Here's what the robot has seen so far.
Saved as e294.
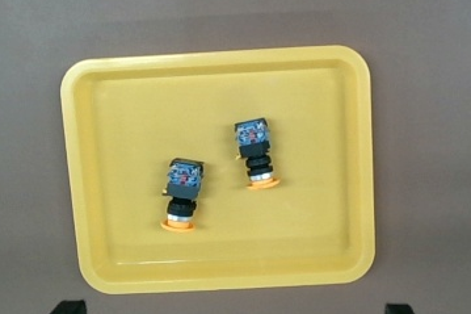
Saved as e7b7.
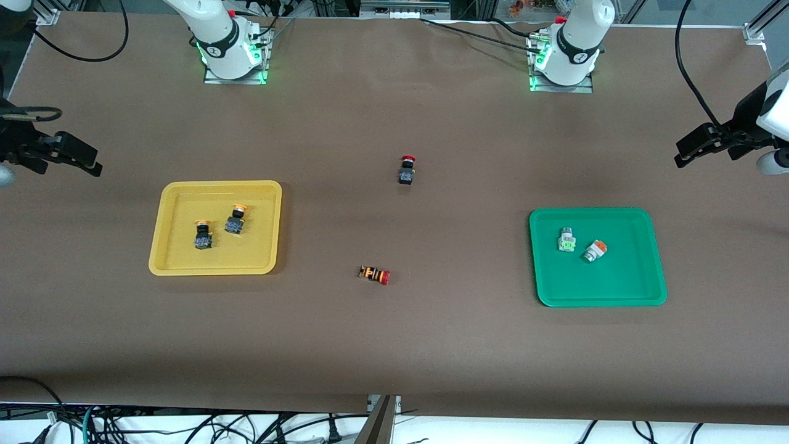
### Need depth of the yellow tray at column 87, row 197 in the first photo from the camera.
0.577 m

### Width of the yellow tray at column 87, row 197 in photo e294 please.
0.339 m

